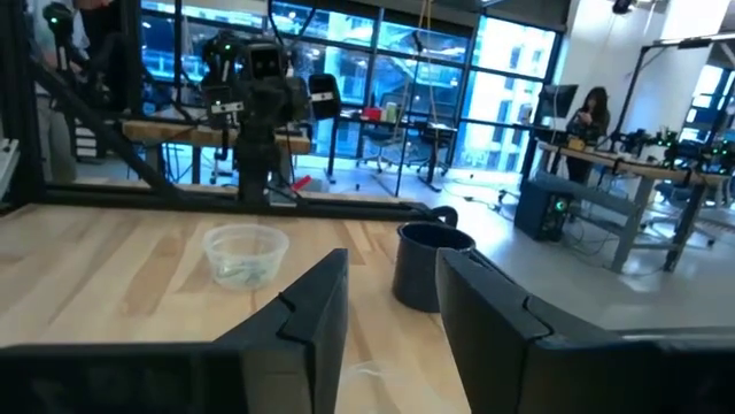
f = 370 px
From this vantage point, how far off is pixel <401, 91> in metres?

4.47

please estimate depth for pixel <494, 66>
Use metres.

4.61

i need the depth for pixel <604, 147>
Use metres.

3.51

